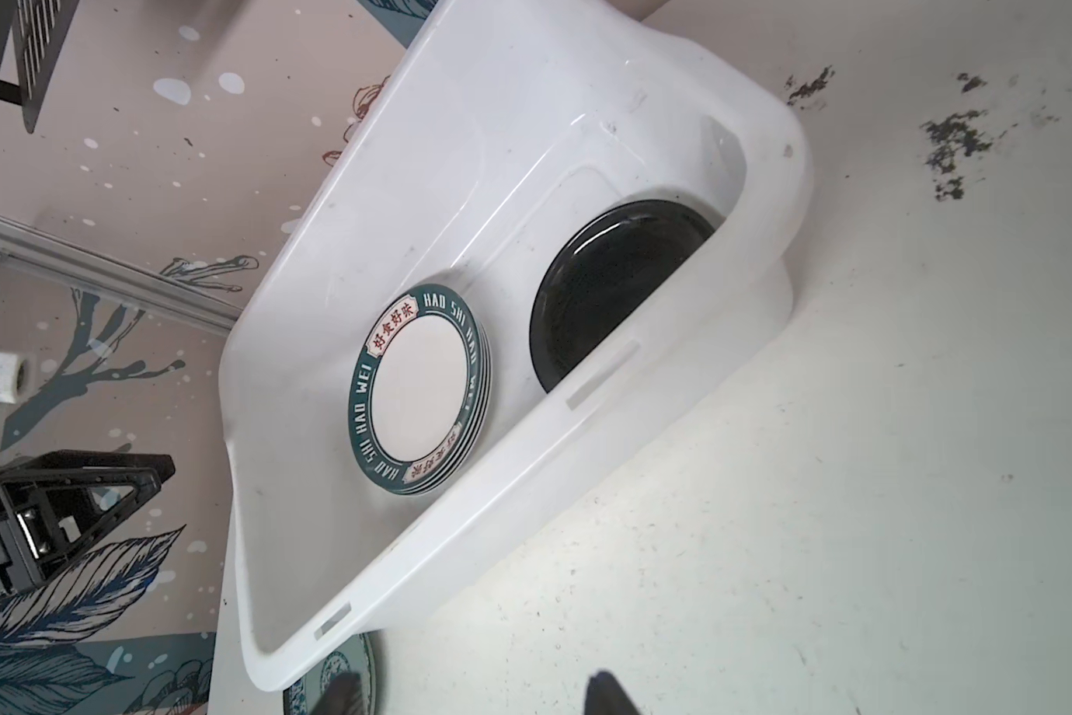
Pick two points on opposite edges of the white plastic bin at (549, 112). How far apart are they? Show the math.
True size ≈ 39.8 cm
Edge pixels: (277, 688), (688, 42)
Apparent size = √((688 − 277)² + (688 − 42)²) = 766 px
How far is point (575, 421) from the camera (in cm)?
22.5
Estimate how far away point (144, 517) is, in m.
0.74
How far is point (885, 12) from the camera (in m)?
0.31
